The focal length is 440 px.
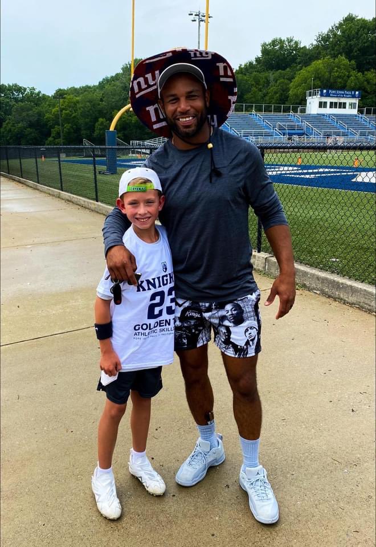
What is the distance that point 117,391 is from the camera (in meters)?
1.95

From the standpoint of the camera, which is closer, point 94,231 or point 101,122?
point 94,231

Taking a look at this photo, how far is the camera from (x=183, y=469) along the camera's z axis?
7.32 feet

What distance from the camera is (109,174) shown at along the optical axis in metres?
13.3

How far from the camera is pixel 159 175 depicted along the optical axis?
191cm

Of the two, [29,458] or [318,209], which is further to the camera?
[318,209]

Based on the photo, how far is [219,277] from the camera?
1.91 meters

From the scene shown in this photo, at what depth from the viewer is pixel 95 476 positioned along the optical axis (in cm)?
213

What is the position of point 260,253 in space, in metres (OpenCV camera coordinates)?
(0.89, -0.24, 5.38)

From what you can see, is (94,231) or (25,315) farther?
(94,231)

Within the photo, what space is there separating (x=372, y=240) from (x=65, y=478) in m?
5.44

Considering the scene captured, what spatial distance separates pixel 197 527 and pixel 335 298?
2971 millimetres

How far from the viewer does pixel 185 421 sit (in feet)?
8.78

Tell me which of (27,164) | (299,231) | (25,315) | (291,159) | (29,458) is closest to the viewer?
(29,458)

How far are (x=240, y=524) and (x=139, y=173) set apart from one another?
1.61 meters

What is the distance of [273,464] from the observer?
7.64 feet

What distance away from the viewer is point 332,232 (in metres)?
6.94

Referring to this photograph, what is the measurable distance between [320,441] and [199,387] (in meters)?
0.85

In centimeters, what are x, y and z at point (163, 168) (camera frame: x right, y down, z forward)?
(-11, -46, 192)

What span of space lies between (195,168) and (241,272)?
0.49m

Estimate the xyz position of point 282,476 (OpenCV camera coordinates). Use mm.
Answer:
(486, 1047, 2250)

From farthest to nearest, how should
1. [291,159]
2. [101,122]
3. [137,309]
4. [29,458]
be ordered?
[101,122], [291,159], [29,458], [137,309]

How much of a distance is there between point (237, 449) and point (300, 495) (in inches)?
17.2
